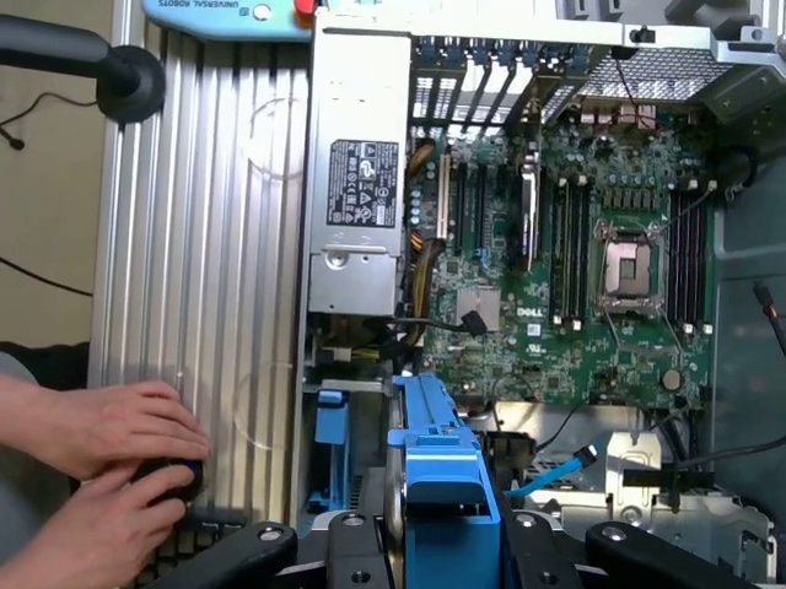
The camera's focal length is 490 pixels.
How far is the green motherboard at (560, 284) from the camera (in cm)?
51.6
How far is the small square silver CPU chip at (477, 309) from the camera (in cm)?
50.1
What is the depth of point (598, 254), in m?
0.503
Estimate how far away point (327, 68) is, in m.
0.357
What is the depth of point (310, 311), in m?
0.356
